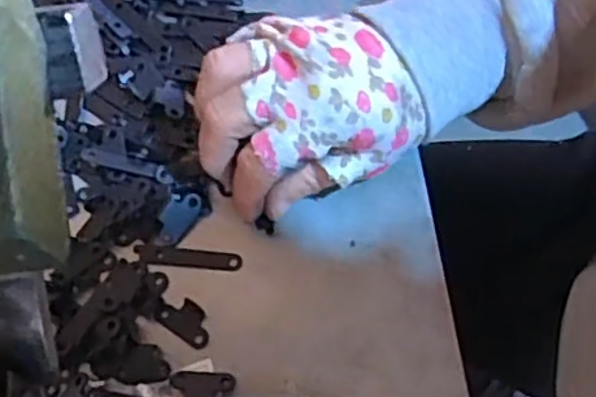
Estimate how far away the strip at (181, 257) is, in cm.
37.2
